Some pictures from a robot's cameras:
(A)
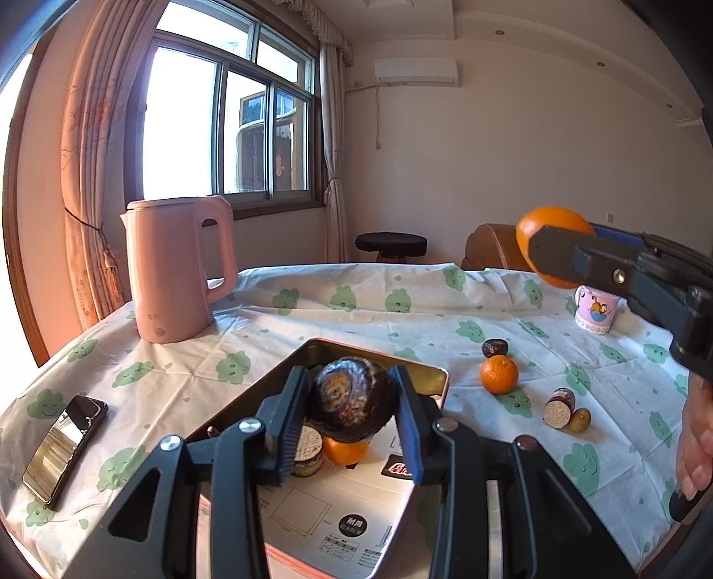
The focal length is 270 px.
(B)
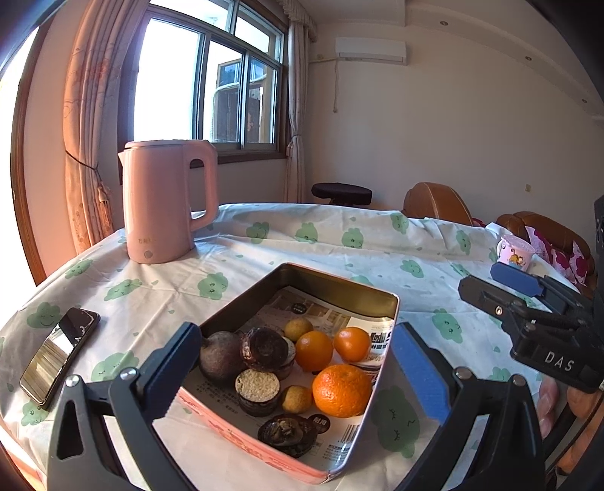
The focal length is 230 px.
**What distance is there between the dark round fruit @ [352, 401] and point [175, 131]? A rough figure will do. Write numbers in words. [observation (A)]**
five feet

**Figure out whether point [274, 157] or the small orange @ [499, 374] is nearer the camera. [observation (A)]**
the small orange @ [499, 374]

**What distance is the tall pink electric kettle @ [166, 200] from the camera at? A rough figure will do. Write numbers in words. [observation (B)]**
one foot

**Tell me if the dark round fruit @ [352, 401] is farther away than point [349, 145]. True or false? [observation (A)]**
false

